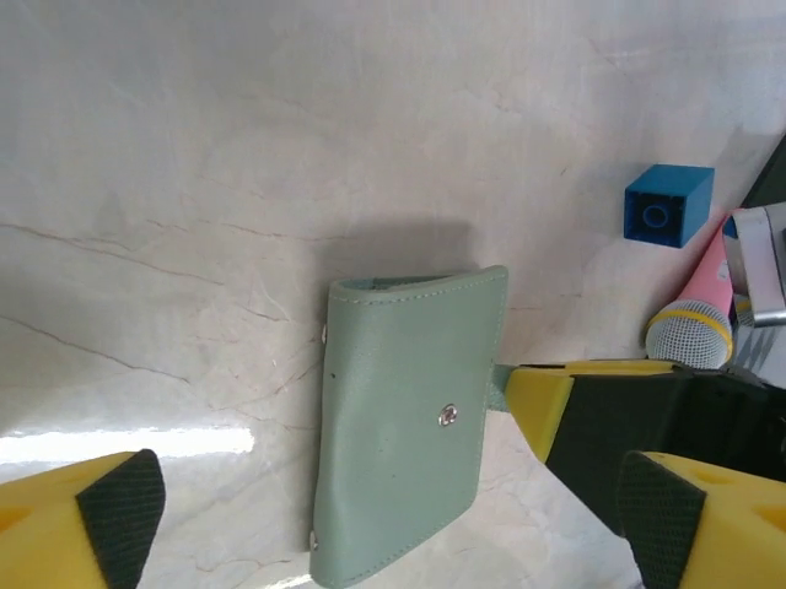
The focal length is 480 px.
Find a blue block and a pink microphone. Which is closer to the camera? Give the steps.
Blue block: pixel (667, 203), depth ≈ 25.6 cm
Pink microphone: pixel (689, 331), depth ≈ 31.7 cm
Depths: 25.6 < 31.7
Closer to the camera: blue block
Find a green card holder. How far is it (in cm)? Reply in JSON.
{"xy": [413, 342], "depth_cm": 14.9}
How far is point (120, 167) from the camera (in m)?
0.102
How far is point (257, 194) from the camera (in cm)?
12.5
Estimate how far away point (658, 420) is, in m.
0.159
